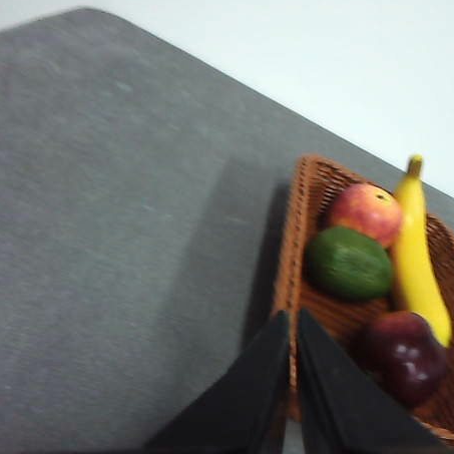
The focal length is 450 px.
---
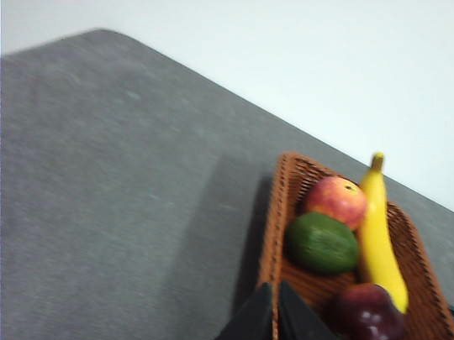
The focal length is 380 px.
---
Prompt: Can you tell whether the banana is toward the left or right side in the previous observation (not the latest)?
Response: right

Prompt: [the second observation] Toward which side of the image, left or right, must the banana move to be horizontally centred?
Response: left

